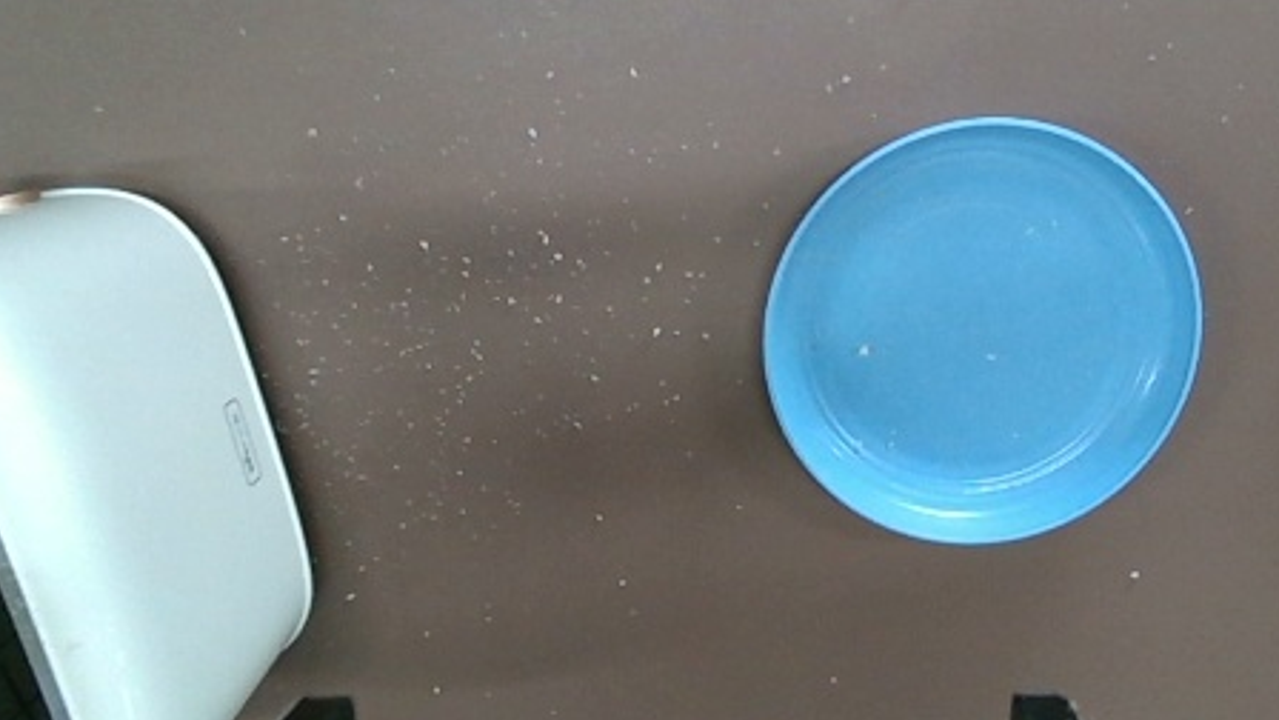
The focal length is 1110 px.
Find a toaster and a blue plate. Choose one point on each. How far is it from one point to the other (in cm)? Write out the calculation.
Toaster: pixel (72, 538), depth ~ 35.3 cm
Blue plate: pixel (986, 318), depth ~ 51.1 cm
Difference in the image plane ~ 33.3 cm
Depth difference = 51.1 - 35.3 = 15.8 cm
Distance = sqrt(difference in the image plane**2 + depth difference**2) = sqrt(33.3**2 + 15.8**2) = 36.9 cm
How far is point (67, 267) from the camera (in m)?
0.39
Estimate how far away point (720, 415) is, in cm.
52.2
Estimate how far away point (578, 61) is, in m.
0.48
